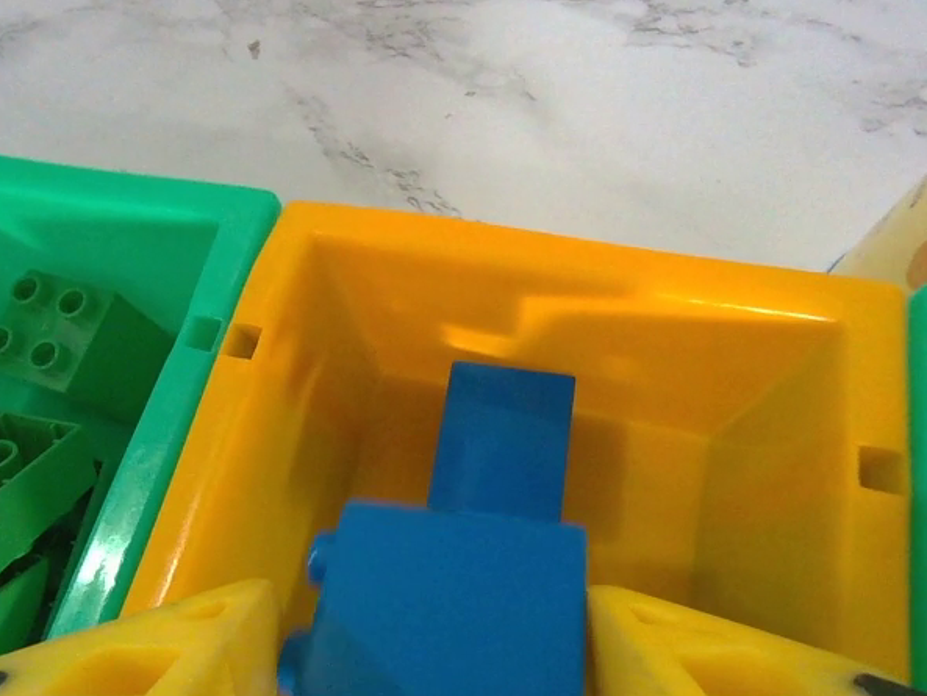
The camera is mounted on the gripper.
Query: To put the adjoining green bin at <171, 246> at the image centre by sliding the object itself, should it move left or right?
Result: Right.
Query: In an unaltered print of this photo, which half, right or left, should you tell a friend to check for the part of the yellow-orange bin at <737, 482>?
Result: Right.
